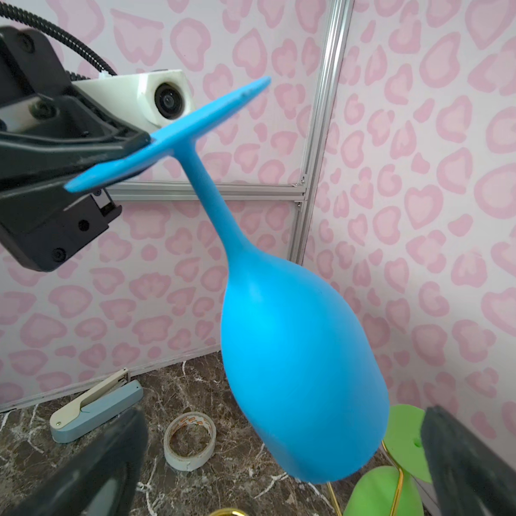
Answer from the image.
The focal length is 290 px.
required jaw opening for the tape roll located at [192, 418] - 9.3 centimetres.
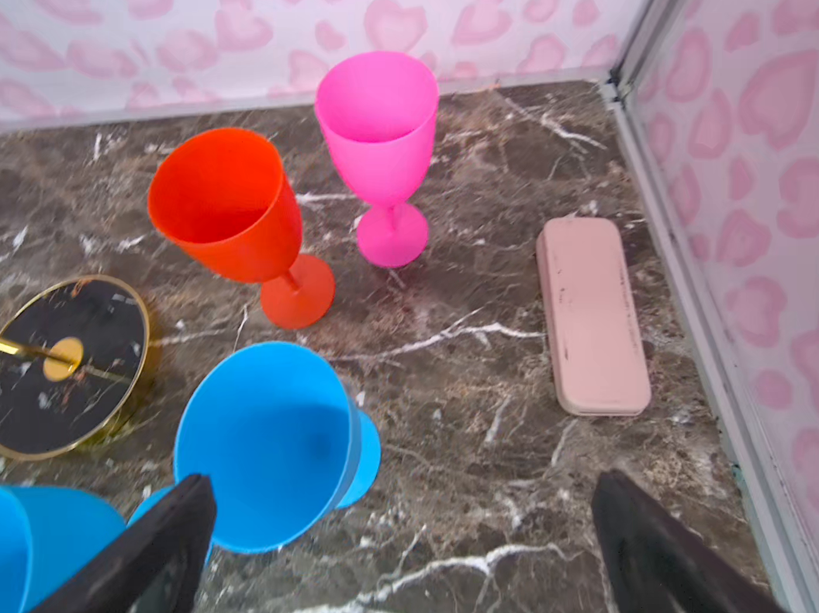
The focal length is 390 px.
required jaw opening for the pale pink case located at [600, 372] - 7.3 centimetres.
